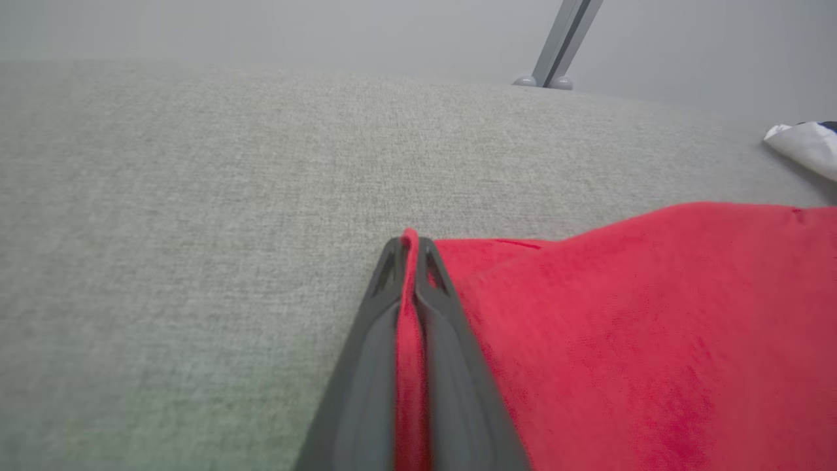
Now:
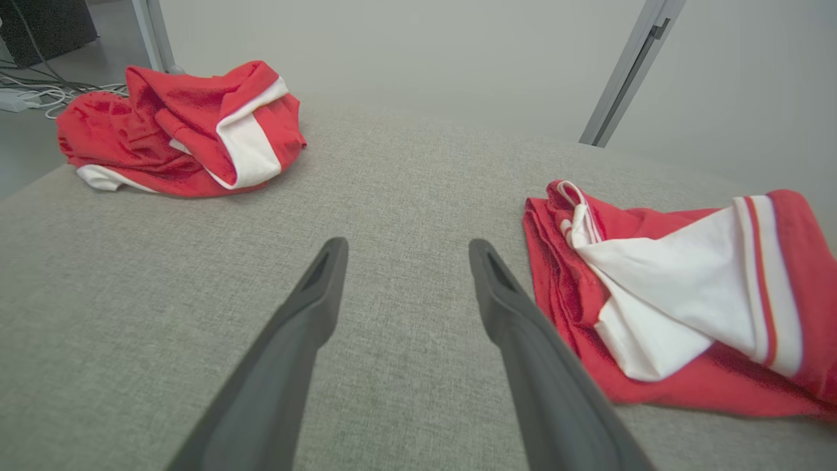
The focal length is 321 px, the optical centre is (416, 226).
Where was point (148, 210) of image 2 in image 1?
out of view
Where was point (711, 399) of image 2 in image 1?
out of view
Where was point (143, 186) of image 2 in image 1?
out of view
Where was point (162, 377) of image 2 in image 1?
out of view
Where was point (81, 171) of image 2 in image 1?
out of view
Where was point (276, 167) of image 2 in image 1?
out of view
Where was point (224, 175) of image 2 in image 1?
out of view
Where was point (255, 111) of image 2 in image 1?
out of view
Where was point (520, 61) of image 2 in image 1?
out of view
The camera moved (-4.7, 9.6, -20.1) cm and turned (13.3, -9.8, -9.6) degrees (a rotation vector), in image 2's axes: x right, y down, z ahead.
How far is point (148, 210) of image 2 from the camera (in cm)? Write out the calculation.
In image 1: out of view, so can't triangulate
Depth ≈ 21.4 cm
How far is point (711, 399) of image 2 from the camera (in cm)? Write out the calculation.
In image 1: out of view, so can't triangulate
Depth ≈ 14.8 cm
